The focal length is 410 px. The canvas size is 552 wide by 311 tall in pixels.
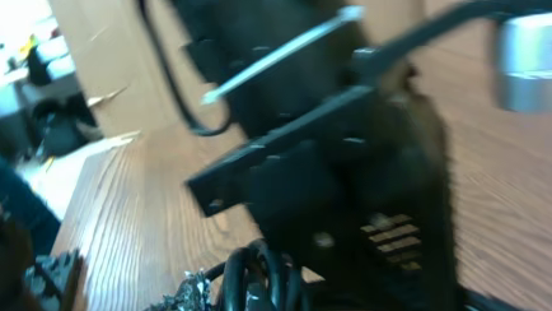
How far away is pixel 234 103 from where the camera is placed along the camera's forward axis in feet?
0.444

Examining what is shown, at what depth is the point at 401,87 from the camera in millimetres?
120

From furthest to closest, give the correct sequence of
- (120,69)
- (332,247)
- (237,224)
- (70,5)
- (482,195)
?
(120,69) → (70,5) → (237,224) → (482,195) → (332,247)

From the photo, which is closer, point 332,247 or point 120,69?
point 332,247

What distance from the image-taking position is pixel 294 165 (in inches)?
4.21

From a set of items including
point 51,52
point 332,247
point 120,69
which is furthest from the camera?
point 51,52

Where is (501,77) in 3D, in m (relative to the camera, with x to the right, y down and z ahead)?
(0.059, -0.021, 0.114)

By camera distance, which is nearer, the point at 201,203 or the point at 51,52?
the point at 201,203

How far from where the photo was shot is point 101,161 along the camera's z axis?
839 millimetres

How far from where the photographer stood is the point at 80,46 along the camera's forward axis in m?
0.812

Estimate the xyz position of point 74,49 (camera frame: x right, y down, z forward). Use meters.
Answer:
(-0.415, -0.219, 0.811)

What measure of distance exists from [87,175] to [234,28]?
2.517ft

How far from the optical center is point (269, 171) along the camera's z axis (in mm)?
109

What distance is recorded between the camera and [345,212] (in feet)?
0.441

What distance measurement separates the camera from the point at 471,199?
47.7 cm

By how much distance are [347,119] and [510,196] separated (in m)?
0.438

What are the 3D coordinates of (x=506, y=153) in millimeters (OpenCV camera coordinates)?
(284, -2, 538)

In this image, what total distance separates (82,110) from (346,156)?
11.664 feet

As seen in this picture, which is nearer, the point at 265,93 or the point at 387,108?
the point at 387,108

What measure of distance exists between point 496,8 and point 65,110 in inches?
143.26

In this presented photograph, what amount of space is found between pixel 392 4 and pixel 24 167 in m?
3.375

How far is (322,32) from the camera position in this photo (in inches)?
4.85

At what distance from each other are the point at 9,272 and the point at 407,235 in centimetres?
36.0
